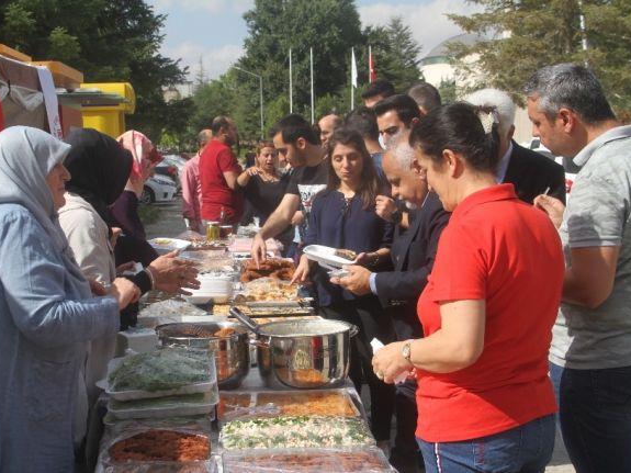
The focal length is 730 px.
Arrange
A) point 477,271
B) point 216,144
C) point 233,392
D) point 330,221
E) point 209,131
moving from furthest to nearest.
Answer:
point 209,131 > point 216,144 > point 330,221 > point 233,392 > point 477,271

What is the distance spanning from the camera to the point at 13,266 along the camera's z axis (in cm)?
192

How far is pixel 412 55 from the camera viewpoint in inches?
2843

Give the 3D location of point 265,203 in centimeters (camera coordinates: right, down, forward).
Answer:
(-47, -30, 668)

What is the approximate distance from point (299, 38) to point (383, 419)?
5583 centimetres

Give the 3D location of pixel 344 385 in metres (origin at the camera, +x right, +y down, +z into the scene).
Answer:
(0.10, 0.54, 2.65)

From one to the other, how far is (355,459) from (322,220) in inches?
74.3

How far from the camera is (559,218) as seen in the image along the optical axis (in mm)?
2475

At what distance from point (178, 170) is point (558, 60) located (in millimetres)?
13555

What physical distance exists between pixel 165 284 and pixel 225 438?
0.83 metres

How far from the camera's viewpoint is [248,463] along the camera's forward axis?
2.09 m

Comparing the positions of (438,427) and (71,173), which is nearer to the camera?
(438,427)

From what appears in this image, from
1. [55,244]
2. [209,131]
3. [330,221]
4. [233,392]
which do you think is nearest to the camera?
[55,244]

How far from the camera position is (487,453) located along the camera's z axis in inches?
72.2

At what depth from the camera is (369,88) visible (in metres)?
5.76

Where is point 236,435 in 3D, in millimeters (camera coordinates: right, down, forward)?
(-245, 616, 2247)

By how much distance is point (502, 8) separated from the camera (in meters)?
28.2

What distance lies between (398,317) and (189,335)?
936 mm

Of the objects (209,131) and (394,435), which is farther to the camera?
(209,131)

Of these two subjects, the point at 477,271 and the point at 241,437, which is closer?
the point at 477,271

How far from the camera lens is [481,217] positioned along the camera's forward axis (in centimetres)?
175

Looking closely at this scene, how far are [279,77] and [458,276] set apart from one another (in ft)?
184

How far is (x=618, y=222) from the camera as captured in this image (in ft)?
7.01
